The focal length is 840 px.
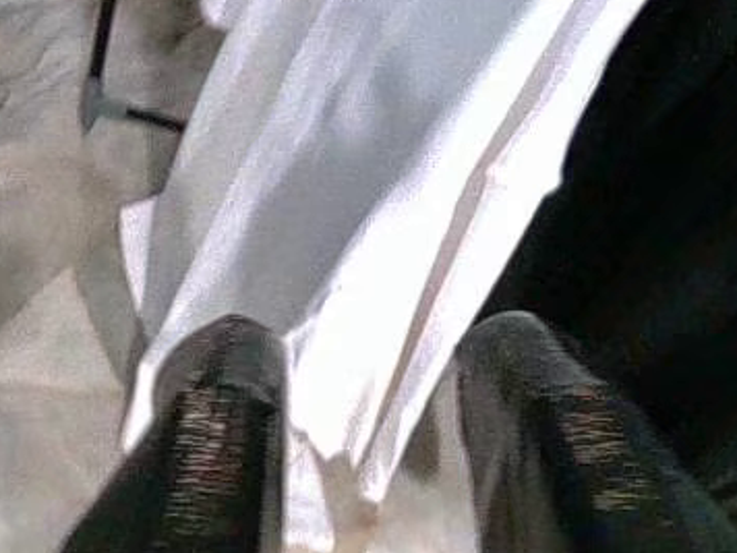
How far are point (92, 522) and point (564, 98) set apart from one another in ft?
0.967

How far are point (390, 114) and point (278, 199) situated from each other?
14.8 centimetres

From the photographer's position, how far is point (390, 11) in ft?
1.479

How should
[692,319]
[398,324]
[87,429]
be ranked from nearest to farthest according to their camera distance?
[398,324] < [692,319] < [87,429]

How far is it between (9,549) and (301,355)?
42.5 cm

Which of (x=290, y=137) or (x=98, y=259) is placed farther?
(x=98, y=259)

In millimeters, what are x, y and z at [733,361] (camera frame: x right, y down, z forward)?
(228, 54, 539)

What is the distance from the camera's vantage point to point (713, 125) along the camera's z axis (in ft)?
1.682

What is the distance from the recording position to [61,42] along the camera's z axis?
107.1 centimetres

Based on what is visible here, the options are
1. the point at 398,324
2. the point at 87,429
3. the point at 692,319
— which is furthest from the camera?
the point at 87,429

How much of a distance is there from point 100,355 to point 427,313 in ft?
1.687

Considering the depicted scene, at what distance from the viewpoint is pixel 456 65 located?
385 millimetres

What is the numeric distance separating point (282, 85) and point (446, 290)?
0.220 meters

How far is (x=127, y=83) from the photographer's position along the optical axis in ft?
3.492

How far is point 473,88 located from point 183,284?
0.427 metres

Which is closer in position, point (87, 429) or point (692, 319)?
point (692, 319)

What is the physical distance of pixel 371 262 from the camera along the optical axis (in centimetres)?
41.7

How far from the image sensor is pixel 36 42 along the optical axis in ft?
3.464

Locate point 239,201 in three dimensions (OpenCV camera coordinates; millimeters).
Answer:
(-96, -55, 610)

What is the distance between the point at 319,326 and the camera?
44.4cm

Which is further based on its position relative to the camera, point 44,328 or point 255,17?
point 44,328

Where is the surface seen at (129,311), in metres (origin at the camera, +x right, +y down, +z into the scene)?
(-0.257, 0.038, 0.873)

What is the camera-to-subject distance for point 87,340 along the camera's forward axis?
840 millimetres
